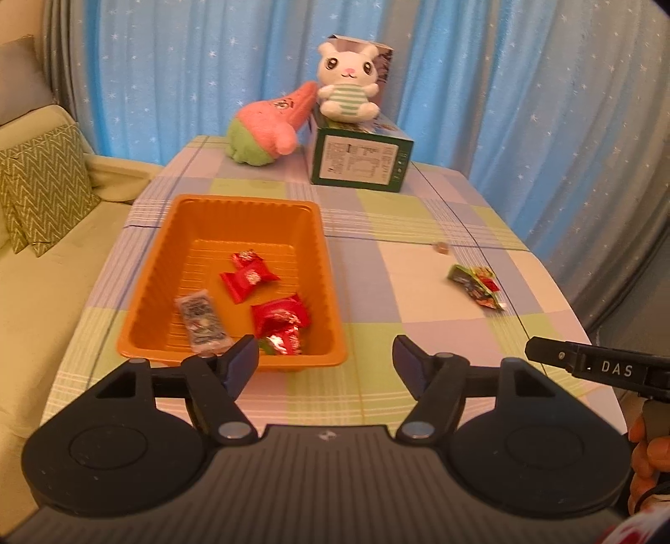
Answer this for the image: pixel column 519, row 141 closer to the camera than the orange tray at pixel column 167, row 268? No.
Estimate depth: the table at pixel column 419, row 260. About 20.2 in.
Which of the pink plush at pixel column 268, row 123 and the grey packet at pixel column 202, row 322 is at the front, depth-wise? The grey packet.
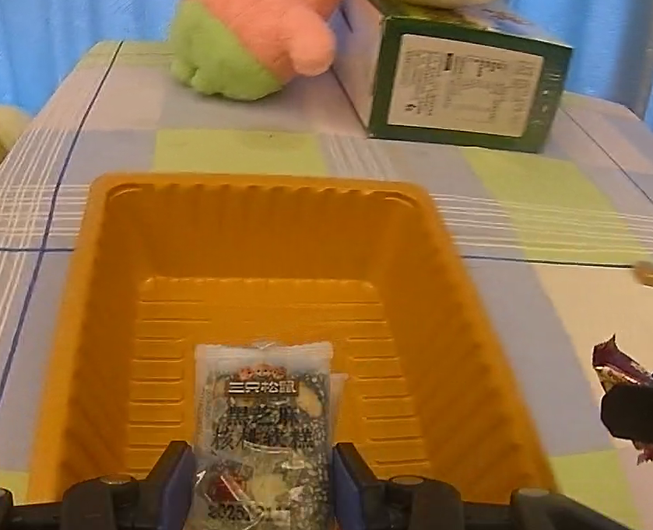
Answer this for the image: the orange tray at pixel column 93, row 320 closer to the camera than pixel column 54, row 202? Yes.
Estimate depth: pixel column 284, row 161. About 20.1 in.
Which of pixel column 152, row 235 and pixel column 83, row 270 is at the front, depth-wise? Pixel column 83, row 270.
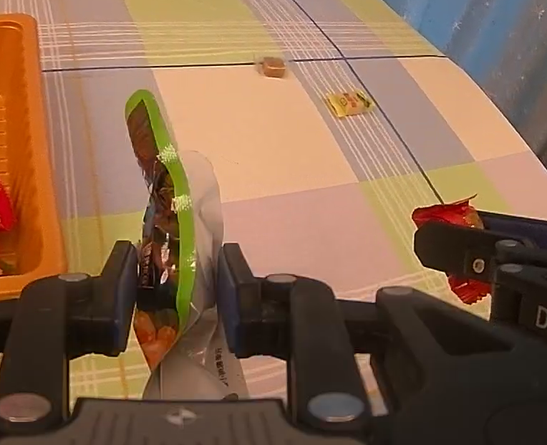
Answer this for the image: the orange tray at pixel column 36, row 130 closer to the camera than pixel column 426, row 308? No.
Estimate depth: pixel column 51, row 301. About 3.5 in.
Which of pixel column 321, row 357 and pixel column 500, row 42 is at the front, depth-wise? Pixel column 321, row 357.
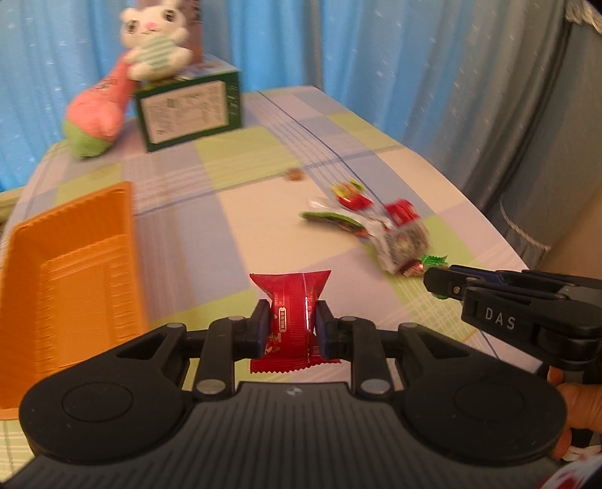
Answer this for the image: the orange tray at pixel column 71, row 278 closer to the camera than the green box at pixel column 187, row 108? Yes.
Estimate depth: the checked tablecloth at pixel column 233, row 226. About 14.4 in.
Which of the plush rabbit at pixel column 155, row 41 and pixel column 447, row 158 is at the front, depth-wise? The plush rabbit at pixel column 155, row 41.
